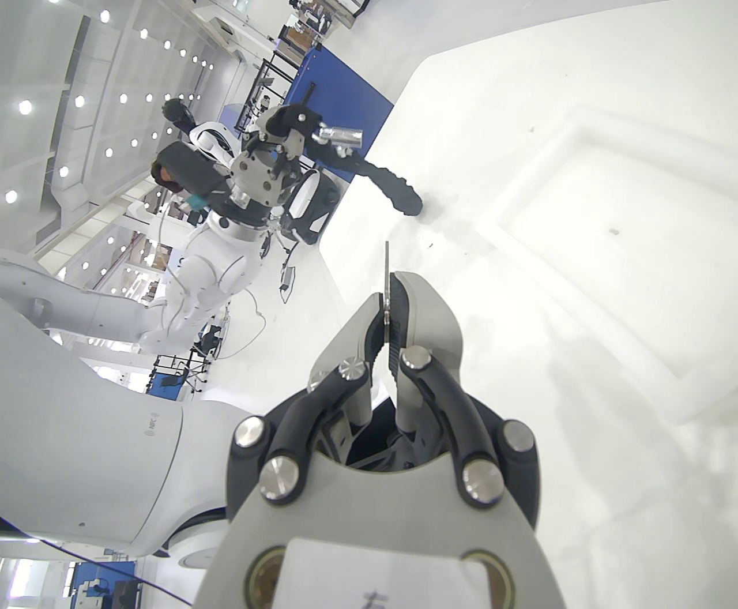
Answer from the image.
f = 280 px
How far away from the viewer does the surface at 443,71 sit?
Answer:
600mm
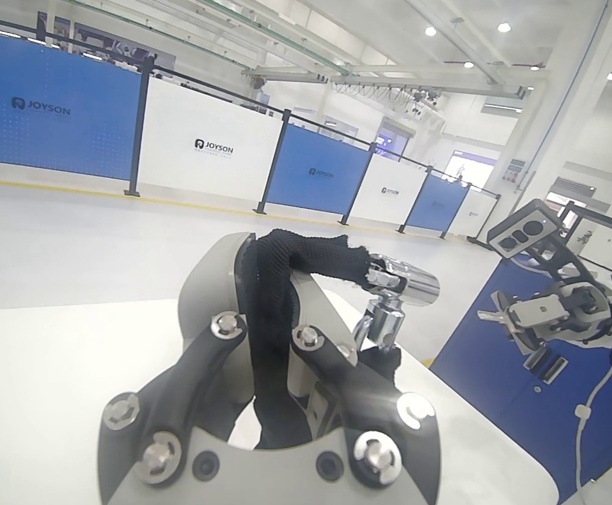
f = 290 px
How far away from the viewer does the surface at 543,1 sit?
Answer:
3968mm
